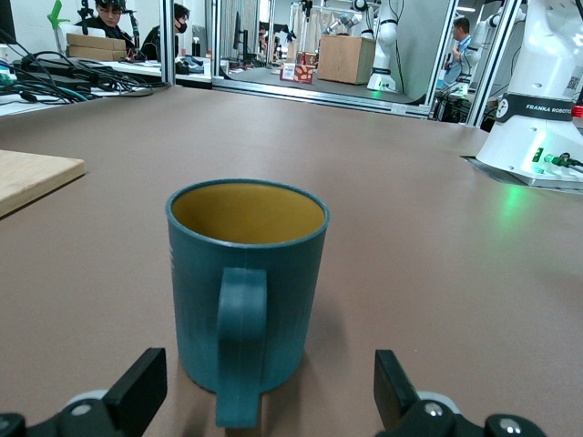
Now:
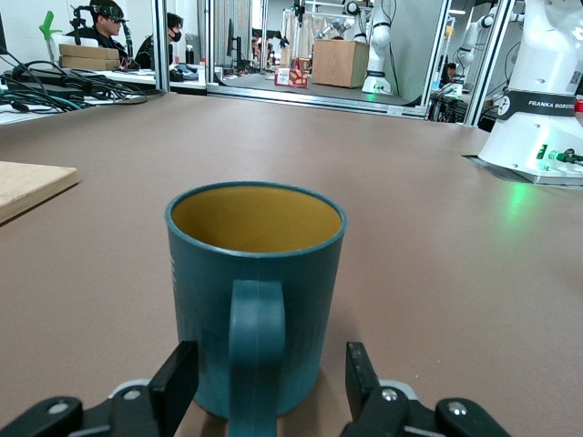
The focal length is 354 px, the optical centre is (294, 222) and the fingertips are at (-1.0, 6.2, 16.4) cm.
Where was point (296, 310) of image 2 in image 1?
[281, 297]
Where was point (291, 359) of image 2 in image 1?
[276, 341]
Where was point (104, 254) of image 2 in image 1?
[108, 242]
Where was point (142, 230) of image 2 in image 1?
[145, 221]
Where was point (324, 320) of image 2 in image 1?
[308, 306]
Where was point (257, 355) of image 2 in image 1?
[241, 335]
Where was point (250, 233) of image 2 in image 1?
[241, 226]
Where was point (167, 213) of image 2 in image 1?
[167, 206]
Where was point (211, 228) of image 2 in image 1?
[207, 220]
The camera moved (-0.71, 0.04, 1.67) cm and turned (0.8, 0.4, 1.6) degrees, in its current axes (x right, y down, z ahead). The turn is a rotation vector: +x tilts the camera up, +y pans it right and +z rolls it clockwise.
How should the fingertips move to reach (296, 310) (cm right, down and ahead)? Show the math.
In image 1: (281, 297)
Lens distortion: small
Corrected for the turn = (281, 297) rotated by (-0.8, -0.4, -1.6) degrees = (281, 303)
Shift in x = 281 - 296 = -15 px
Pixels from centre = 281 - 294 = -13 px
Depth = (focal length × move right - pixels from centre × move ahead) / shift = (354 × (-0.71) - (-13) × 1.67) / (-15) = (-251.34 - (-21.71)) / (-15) = -229.63 / (-15) = 15.3 cm
Right of the camera = (x - centre x) × depth / focal length = (296 - 294) × 15.3 / 354 = 0.1 cm
Down from the camera = (y - centre y) × depth / focal length = (310 - 222) × 15.3 / 354 = 3.8 cm
Offset = (right, down, depth) - fingertips = (0.1, 3.8, 15.3) - (-1.0, 6.2, 16.4) = (1.1, -2.4, -1.1) cm
Is that point where the fingertips would close? no
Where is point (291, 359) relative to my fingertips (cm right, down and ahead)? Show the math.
In image 1: (276, 341)
Lens distortion: small
Corrected for the turn = (276, 341) rotated by (-0.8, -0.4, -1.6) degrees = (277, 347)
Shift in x = 277 - 291 = -14 px
Pixels from centre = 277 - 294 = -17 px
Depth = (focal length × move right - pixels from centre × move ahead) / shift = (354 × (-0.71) - (-17) × 1.67) / (-14) = (-251.34 - (-28.39)) / (-14) = -222.95 / (-14) = 15.9 cm
Right of the camera = (x - centre x) × depth / focal length = (291 - 294) × 15.9 / 354 = -0.1 cm
Down from the camera = (y - centre y) × depth / focal length = (359 - 222) × 15.9 / 354 = 6.2 cm
Offset = (right, down, depth) - fingertips = (-0.1, 6.2, 15.9) - (-1.0, 6.2, 16.4) = (0.9, 0.0, -0.5) cm
Is that point where the fingertips would close? yes
